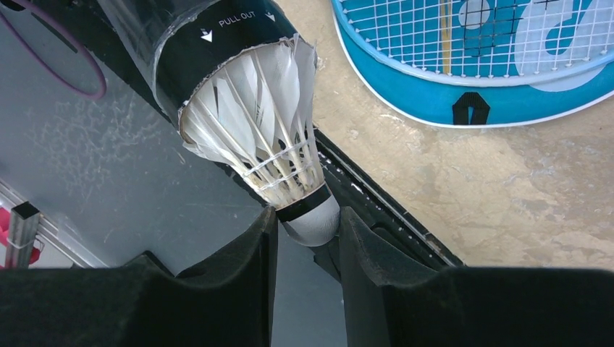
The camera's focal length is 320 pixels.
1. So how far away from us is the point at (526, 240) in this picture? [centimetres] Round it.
About 31 centimetres.
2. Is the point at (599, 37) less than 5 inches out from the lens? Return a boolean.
False
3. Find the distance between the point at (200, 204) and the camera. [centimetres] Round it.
About 43 centimetres.
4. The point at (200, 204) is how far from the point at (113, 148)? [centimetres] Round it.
About 15 centimetres.
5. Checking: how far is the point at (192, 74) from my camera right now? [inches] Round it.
About 4 inches.
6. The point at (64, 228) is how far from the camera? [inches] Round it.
About 23 inches.
